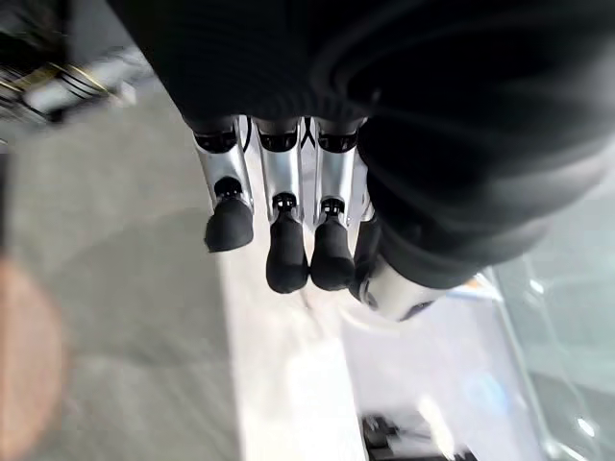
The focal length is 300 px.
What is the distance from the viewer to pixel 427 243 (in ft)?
0.242

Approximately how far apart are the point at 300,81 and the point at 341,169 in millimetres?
63

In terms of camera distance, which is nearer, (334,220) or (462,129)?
(462,129)

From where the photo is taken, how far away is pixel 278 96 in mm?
75

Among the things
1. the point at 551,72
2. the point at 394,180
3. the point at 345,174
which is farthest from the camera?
the point at 345,174

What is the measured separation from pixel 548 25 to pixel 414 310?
0.092 m

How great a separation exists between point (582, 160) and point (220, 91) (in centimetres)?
7.8

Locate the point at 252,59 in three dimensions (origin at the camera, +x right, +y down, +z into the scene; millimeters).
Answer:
(-14, -41, 64)

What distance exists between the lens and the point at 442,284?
0.089m

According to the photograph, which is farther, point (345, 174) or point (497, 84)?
point (345, 174)

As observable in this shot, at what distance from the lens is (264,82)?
0.071m

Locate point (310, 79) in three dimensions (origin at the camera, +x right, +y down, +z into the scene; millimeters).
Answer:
(-1, -38, 67)

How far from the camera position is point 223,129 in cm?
11.3

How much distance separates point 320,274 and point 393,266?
34 mm

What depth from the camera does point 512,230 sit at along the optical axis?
0.064m

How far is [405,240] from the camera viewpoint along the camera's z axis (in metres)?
0.077

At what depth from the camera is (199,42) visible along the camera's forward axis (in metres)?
0.063

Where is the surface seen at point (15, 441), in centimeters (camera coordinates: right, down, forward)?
(-18.8, 12.0, 18.3)

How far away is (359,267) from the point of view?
12.2 cm

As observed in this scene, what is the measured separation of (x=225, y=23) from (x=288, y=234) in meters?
0.085

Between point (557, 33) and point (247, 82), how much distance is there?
0.194 feet

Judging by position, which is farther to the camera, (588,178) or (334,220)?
(334,220)

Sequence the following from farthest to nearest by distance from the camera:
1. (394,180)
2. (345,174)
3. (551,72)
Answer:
(345,174) > (394,180) > (551,72)
